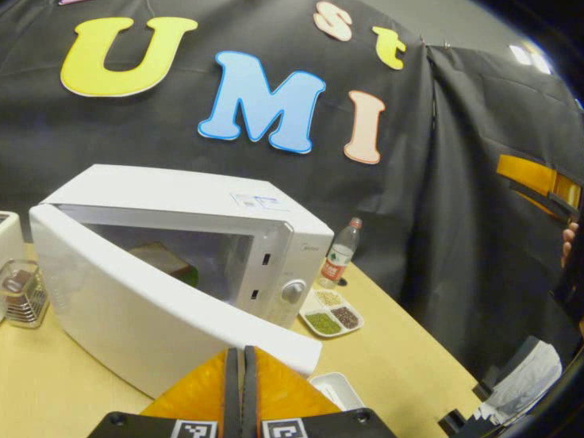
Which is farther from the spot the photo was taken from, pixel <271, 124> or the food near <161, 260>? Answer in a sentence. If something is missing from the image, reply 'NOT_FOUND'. The farther one is pixel <271, 124>.
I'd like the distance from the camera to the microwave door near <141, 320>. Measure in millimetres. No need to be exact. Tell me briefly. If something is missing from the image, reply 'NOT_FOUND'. About 157 mm.
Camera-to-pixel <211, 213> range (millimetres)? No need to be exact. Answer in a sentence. Its depth is about 328 mm.
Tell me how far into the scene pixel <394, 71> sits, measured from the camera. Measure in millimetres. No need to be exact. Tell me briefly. Estimated at 873 mm.
